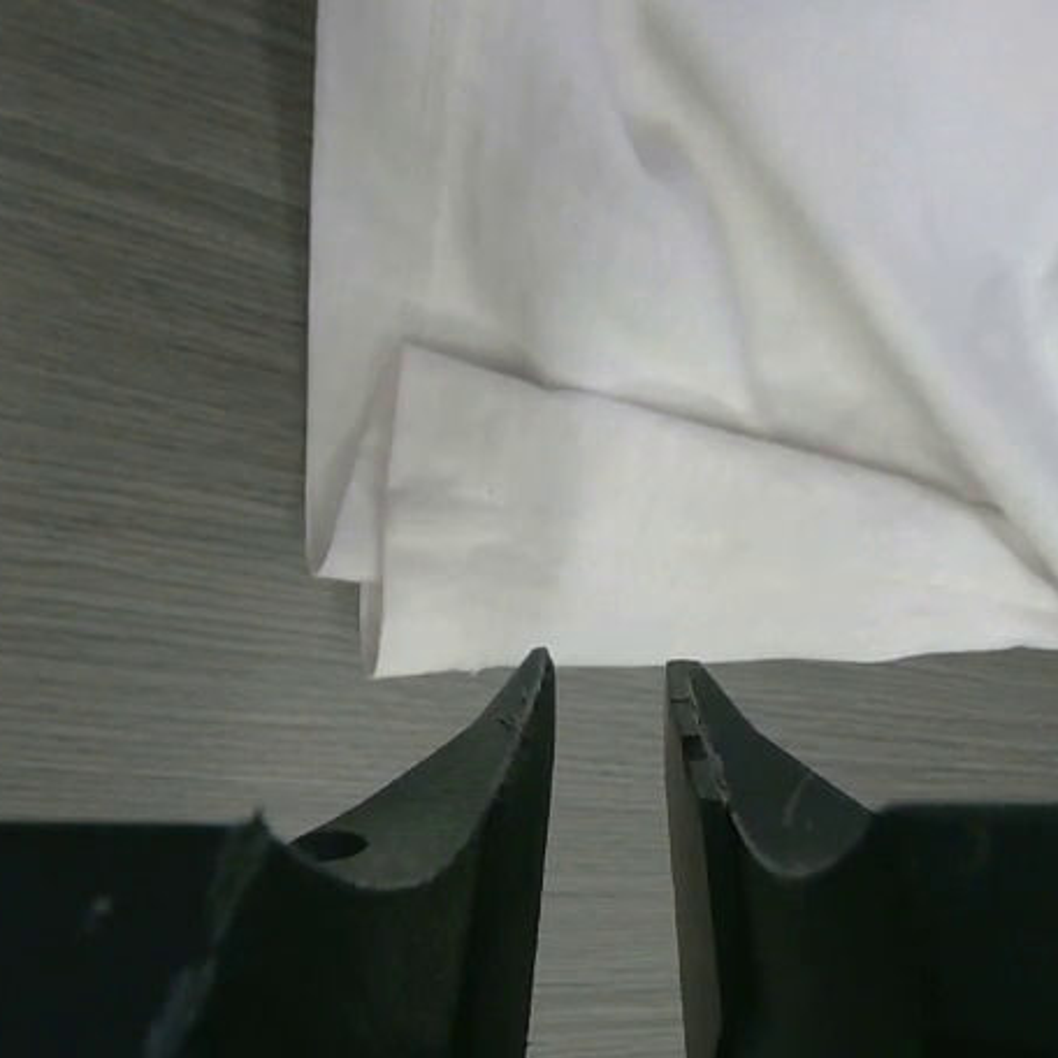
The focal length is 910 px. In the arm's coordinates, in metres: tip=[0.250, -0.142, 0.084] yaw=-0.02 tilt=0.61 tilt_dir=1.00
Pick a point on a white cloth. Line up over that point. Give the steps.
White cloth: at (857, 330)
Spot straight below the gripper: (511, 537)
Gap right in the picture ≈ 0.088 m
Gap up in the picture ≈ 0.044 m
Picture right, in the arm's axes = (cos(yaw), sin(yaw)) = (cos(-0.02), sin(-0.02)) = (1.000, -0.020)
Picture up, in the arm's axes = (-sin(yaw), cos(yaw)) = (0.020, 1.000)
Move = gap right × picture right + gap up × picture up = 0.088 × (1.000, -0.020) + 0.044 × (0.020, 1.000) = (0.089, 0.042) m
Target = tip + move = (0.250, -0.142) + (0.089, 0.042) = (0.339, -0.100) m
Distance to move = √(0.089² + 0.042²) = 0.098 m
Lined up already (within 0.02 m)? 0.098 ≥ 0.02, so no
